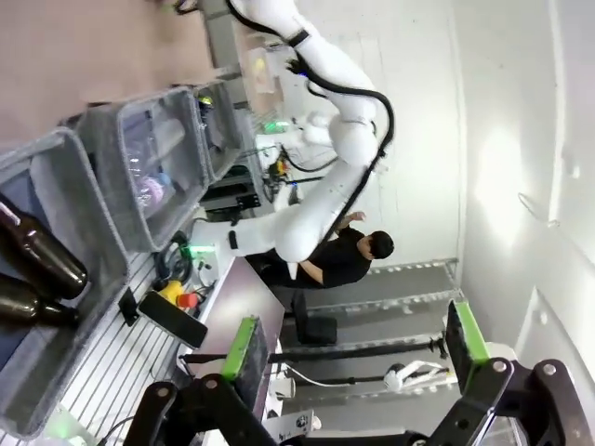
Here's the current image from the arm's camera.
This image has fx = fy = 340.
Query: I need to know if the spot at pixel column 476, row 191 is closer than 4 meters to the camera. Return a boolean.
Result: true
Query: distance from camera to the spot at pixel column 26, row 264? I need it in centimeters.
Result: 28.3 centimeters
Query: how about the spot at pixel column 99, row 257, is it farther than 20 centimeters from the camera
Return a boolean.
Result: true
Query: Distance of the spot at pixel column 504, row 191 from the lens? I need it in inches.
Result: 102.4 inches
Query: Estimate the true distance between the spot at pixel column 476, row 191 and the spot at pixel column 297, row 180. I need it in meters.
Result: 2.005 meters
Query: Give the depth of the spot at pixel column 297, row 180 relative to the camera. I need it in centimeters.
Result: 258.2 centimeters
